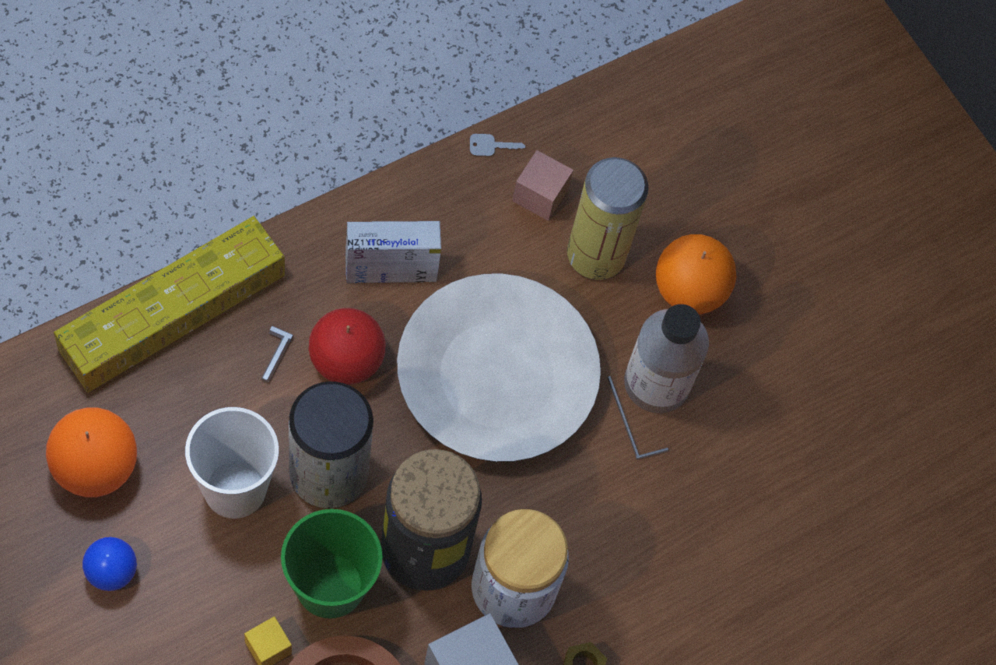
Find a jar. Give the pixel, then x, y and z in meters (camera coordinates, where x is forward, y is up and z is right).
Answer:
[430,519], at (1.580, -0.142, -0.051)

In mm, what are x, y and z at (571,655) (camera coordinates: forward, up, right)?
(1678, -259, 59)

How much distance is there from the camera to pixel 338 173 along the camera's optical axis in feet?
8.541

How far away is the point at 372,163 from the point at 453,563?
1045mm

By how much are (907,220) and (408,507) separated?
22.98 inches

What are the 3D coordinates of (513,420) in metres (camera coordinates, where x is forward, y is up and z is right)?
(1.771, -0.074, 0.014)

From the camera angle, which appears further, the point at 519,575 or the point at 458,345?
the point at 458,345

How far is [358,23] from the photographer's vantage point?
2695mm

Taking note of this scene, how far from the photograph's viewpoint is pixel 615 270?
1825 millimetres

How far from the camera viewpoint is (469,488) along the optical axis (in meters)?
1.593

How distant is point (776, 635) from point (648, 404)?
0.728 feet

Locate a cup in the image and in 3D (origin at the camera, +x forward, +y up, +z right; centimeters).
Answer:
(331, 561), at (170.5, -18.7, -13.6)

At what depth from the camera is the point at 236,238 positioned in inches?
70.01

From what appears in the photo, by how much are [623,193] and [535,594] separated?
13.44 inches

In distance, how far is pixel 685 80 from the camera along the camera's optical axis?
1929mm

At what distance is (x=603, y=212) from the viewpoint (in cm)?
172.0

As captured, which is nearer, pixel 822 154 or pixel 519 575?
pixel 519 575

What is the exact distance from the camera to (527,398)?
1.780 m
